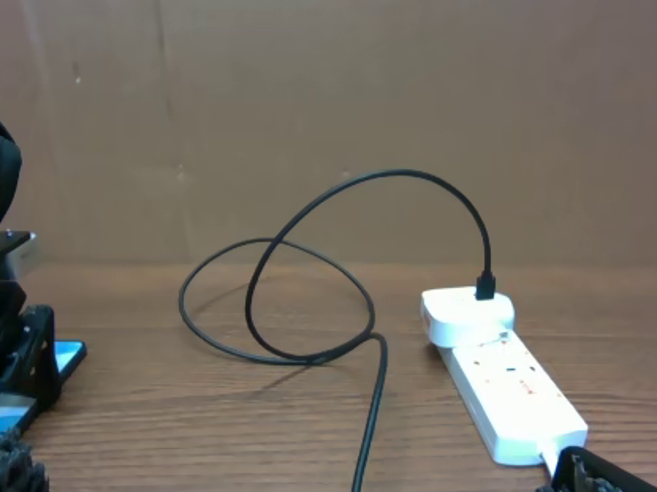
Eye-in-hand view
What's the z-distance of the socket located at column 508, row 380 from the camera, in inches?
14.7in.
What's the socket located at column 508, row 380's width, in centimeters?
6.5cm.
